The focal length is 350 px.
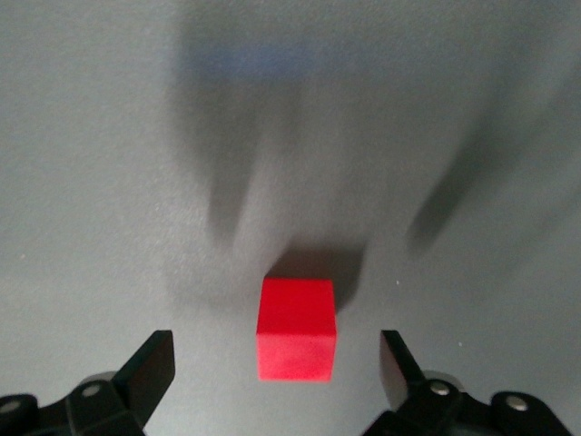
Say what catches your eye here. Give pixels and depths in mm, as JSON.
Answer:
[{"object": "red cube", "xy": [296, 327], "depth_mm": 150}]

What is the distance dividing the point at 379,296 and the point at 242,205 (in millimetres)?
86

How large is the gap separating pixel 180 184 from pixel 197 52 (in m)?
0.054

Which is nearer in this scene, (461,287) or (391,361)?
(391,361)

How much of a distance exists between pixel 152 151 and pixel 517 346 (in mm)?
220

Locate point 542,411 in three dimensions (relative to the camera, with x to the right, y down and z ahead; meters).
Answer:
(0.066, 0.050, 0.092)

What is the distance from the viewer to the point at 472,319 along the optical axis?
0.190 m

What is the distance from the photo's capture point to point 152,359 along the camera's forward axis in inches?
5.19

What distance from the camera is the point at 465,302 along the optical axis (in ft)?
0.599

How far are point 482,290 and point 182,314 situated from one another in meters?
0.159

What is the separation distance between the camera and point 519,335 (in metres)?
0.196

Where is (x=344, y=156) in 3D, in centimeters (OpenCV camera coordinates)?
(2.1, -2.5, 14.1)

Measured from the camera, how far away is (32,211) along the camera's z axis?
15.9 centimetres

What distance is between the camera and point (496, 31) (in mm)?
115

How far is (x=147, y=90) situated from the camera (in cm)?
12.9

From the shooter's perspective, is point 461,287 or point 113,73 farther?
point 461,287

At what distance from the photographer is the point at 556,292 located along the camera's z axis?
0.177m

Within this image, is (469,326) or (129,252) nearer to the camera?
(129,252)
